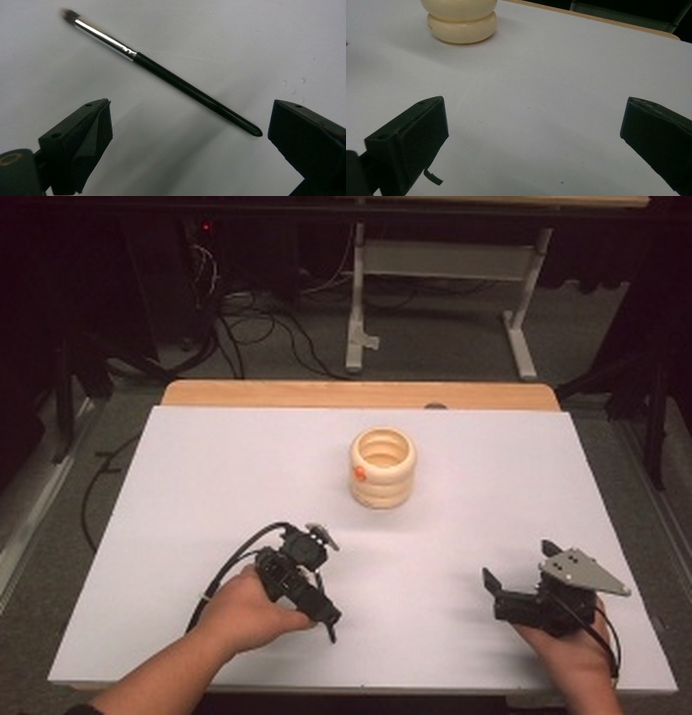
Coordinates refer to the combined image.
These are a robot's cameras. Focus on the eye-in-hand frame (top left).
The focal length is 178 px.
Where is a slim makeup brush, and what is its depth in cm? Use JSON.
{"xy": [163, 73], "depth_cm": 11.9}
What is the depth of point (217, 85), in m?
0.126
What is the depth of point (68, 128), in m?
0.062
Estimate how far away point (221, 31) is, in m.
0.124
